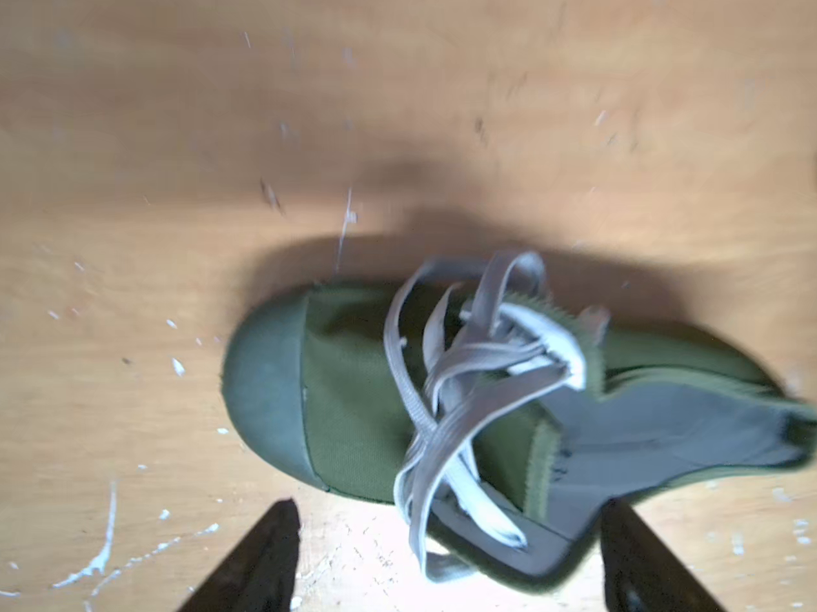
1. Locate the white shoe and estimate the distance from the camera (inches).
Not found.
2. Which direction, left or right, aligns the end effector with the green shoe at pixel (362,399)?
Left.
